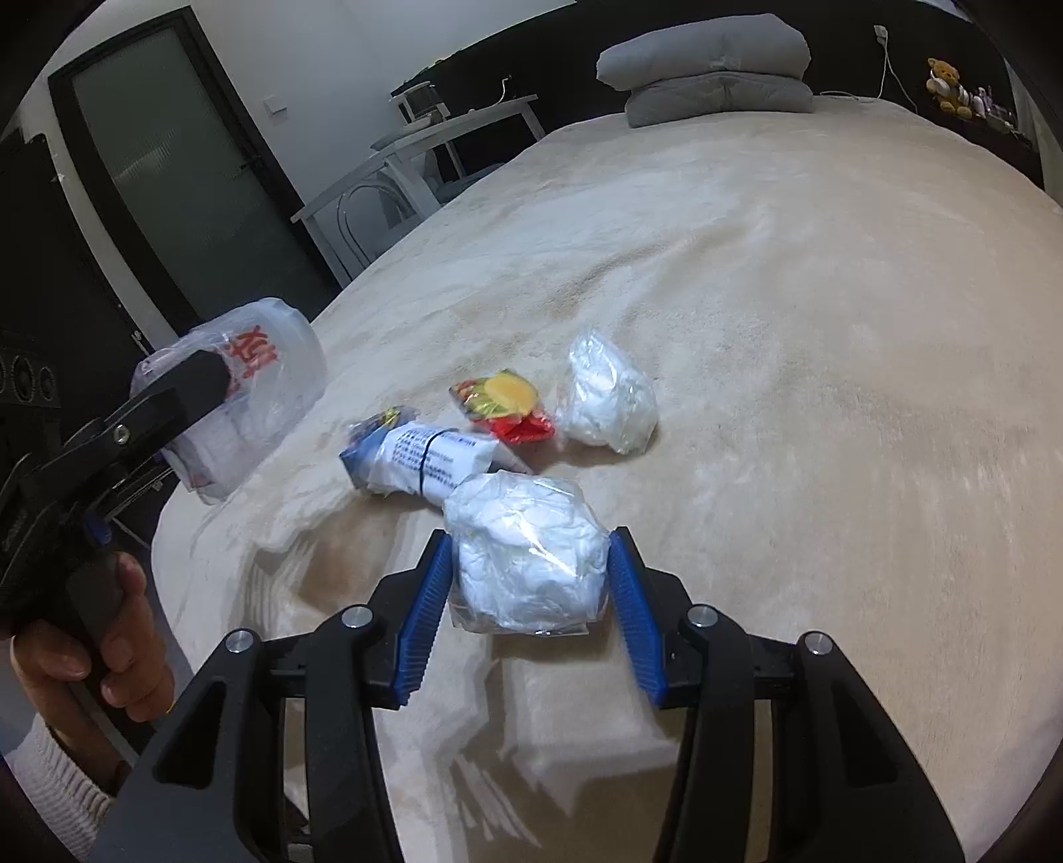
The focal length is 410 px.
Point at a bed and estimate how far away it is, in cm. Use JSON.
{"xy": [797, 331], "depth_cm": 18.1}
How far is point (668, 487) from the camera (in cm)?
16.4
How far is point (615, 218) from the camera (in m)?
0.385
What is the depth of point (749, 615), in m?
0.115
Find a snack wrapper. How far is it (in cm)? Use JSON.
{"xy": [502, 405], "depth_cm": 19.8}
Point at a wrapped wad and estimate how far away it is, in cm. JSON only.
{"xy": [527, 554], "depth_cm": 10.5}
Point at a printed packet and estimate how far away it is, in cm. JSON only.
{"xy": [425, 457], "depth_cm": 19.2}
